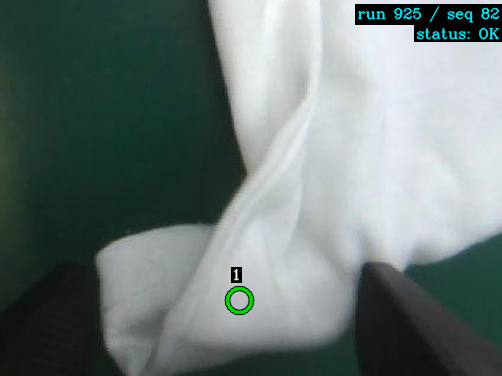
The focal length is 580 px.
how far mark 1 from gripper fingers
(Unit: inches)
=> Close to 0.2 inches.
